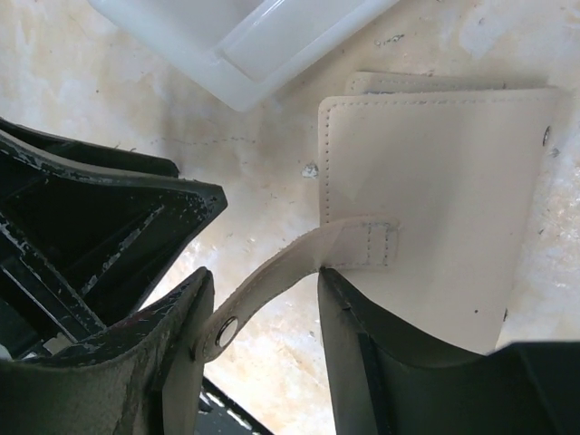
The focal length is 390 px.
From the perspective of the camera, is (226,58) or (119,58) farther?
(119,58)

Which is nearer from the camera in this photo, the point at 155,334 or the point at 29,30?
the point at 155,334

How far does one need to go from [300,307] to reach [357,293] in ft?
0.342

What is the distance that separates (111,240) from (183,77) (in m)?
0.099

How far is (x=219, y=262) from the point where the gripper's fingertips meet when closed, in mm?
85

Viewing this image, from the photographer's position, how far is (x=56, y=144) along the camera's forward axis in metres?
0.166

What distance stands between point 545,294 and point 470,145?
0.077 m

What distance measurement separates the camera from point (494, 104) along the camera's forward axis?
0.413 feet

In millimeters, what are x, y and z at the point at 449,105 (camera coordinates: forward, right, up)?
(126, 51, 36)

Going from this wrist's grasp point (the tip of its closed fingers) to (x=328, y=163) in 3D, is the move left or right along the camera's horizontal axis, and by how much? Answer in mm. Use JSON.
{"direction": "right", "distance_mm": 22}

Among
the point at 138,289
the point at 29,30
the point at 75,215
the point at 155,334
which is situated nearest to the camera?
the point at 155,334

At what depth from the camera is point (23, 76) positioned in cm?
25.3

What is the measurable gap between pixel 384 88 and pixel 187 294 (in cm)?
11.3

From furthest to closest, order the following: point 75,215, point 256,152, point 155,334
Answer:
point 256,152, point 75,215, point 155,334

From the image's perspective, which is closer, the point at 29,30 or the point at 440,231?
the point at 440,231

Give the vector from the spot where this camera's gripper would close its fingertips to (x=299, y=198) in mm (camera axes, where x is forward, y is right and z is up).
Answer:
(45, 13, 31)

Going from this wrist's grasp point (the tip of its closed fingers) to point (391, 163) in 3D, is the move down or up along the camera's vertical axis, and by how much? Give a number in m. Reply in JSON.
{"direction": "up", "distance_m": 0.040}

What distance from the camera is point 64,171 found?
119 mm

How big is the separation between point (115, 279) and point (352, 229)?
93 mm

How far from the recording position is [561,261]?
155 millimetres

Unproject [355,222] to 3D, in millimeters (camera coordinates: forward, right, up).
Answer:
(140, 23, -2)

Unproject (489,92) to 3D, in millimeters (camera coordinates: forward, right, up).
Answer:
(125, 63, 39)

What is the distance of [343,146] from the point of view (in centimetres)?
13.5

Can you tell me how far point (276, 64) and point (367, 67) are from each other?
43 millimetres

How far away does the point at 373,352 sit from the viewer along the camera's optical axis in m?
0.074

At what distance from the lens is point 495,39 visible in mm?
142

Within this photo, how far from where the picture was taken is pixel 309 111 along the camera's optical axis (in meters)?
0.179
